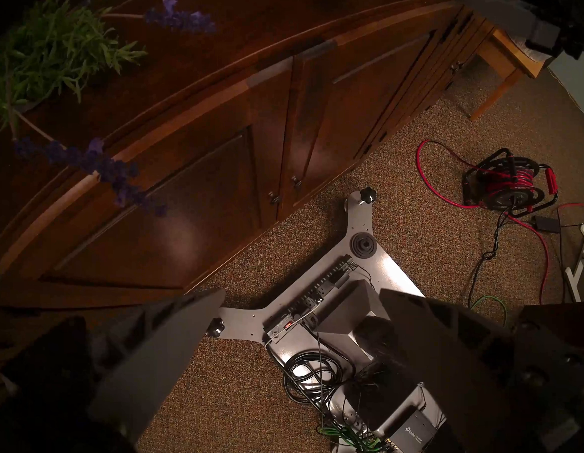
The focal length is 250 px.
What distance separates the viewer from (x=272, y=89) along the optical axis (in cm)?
24.6

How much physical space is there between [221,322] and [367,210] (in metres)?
0.65

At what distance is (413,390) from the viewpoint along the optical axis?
1.811 ft

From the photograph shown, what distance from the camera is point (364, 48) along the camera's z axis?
29.1 centimetres

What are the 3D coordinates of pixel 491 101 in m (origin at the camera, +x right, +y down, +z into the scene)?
(1.014, -0.640, 1.032)

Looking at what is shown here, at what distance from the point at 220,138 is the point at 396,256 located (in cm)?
91.0

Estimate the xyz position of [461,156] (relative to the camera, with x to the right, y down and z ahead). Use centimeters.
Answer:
(87.4, -36.1, 114.4)

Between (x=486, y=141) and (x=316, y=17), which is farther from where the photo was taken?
(x=486, y=141)

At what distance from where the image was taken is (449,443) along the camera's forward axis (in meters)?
0.59

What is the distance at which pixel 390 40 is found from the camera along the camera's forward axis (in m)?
0.31

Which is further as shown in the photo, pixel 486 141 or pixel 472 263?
pixel 486 141

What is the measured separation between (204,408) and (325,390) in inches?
17.22

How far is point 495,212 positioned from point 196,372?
150.9 cm

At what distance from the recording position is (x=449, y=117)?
47.24 inches

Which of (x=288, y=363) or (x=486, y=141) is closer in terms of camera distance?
(x=288, y=363)

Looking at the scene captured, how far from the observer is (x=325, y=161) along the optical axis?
0.62 metres

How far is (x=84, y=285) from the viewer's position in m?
0.29
